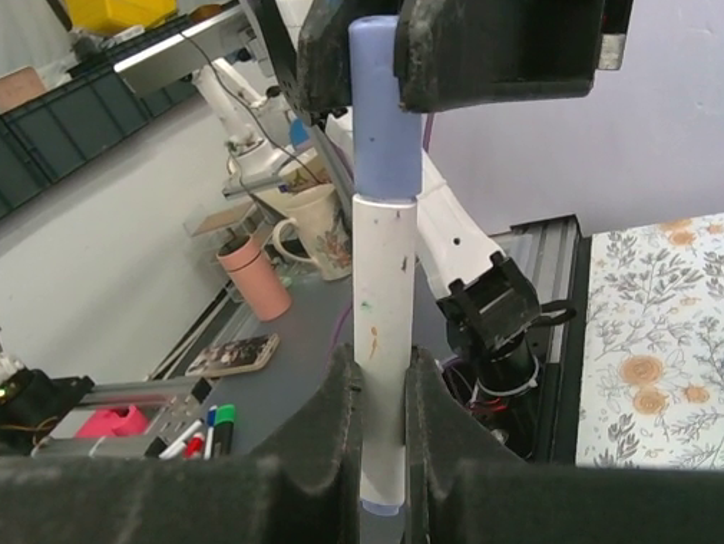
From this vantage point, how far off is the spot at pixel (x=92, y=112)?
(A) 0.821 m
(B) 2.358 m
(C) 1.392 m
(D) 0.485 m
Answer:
(B)
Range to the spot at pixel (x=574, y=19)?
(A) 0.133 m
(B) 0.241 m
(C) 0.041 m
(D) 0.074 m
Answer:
(A)
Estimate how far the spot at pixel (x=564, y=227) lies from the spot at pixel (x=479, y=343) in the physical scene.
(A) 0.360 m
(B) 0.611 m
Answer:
(A)
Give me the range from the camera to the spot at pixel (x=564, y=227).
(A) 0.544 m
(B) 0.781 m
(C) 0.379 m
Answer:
(B)
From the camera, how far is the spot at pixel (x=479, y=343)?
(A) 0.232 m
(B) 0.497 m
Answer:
(B)
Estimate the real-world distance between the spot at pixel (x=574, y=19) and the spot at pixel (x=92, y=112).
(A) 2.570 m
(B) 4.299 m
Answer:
(A)
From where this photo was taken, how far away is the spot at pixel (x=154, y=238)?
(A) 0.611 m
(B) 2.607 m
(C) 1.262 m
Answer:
(B)
